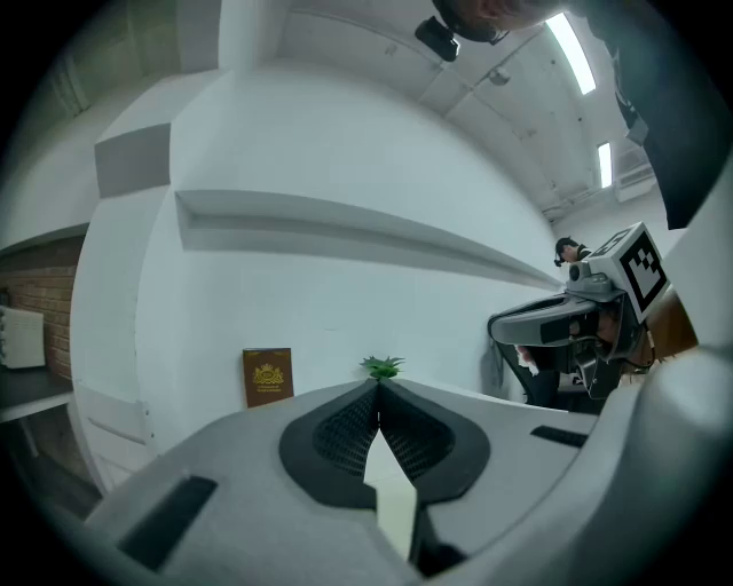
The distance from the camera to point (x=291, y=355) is 56.9 centimeters.
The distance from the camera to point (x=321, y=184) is 55.9 centimeters.
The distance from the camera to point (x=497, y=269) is 127.5 centimeters.
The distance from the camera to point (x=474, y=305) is 104.1 centimeters.
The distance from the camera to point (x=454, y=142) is 118.4 centimeters.
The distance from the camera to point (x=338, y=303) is 68.0 centimeters.
